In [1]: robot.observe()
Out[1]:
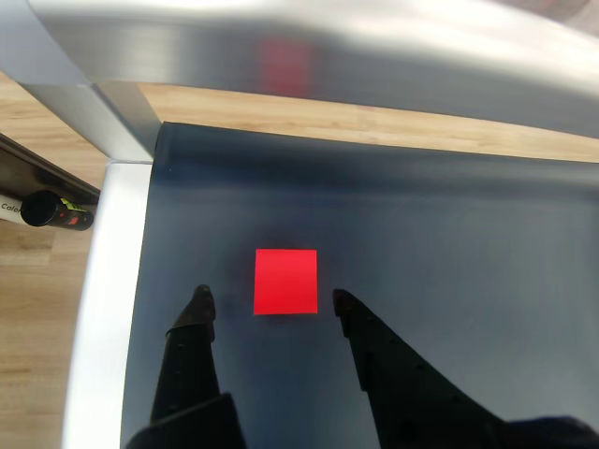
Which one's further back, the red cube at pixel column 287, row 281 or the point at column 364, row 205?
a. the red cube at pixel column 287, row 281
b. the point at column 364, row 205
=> b. the point at column 364, row 205
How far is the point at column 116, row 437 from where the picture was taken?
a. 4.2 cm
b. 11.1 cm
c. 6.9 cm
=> b. 11.1 cm
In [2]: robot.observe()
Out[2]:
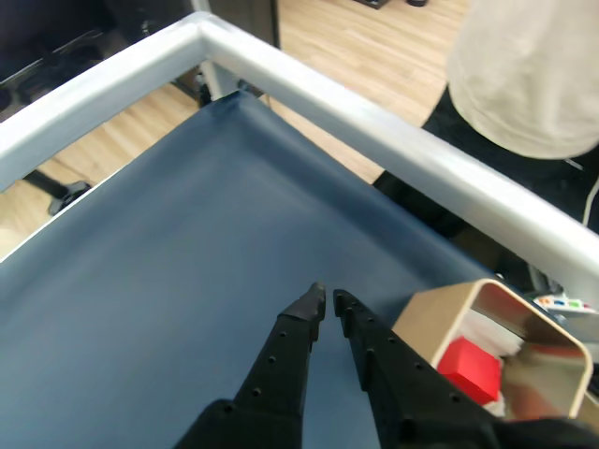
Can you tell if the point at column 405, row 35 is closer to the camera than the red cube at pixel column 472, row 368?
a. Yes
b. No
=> b. No
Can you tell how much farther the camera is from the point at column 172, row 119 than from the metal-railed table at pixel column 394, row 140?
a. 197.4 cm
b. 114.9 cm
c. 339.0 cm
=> b. 114.9 cm
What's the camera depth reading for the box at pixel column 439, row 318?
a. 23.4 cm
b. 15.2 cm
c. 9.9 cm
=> b. 15.2 cm
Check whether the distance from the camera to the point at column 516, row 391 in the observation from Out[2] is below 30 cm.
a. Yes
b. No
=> a. Yes
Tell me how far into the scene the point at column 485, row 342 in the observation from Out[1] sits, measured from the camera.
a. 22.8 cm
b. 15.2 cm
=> b. 15.2 cm
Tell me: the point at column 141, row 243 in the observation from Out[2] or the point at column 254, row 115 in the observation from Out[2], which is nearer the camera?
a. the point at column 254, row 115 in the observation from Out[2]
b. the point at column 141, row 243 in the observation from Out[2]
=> b. the point at column 141, row 243 in the observation from Out[2]
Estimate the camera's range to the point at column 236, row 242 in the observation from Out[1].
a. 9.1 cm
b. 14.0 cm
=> b. 14.0 cm
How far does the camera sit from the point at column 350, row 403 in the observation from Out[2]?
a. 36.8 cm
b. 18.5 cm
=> b. 18.5 cm
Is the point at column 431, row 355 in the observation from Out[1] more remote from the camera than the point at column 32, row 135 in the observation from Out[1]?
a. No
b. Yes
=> a. No
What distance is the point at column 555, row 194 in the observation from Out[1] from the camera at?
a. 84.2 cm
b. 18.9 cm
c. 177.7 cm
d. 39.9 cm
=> b. 18.9 cm
